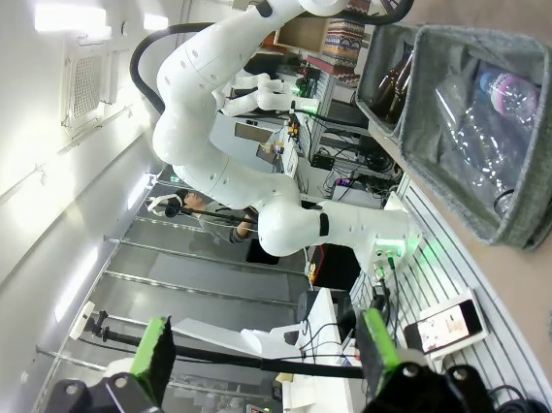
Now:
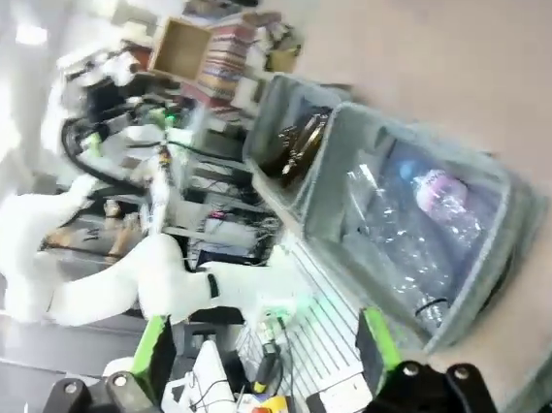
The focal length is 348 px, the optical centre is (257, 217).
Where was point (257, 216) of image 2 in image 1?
[384, 184]
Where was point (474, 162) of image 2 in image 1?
[520, 47]
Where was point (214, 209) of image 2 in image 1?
[341, 176]
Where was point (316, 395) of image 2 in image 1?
[414, 325]
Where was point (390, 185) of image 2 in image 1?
[476, 101]
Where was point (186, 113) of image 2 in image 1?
[313, 84]
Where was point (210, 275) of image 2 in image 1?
[323, 214]
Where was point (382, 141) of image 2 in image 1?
[467, 62]
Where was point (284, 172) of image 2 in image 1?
[391, 109]
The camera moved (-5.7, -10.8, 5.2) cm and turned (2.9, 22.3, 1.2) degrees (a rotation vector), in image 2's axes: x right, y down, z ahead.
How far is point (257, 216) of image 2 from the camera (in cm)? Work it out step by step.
In image 1: (384, 184)
Lens distortion: too large to triangulate
Depth by eye ≈ 243.0 cm
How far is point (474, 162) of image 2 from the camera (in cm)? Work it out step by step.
In image 1: (520, 47)
Lens distortion: too large to triangulate
Depth by eye ≈ 27.5 cm
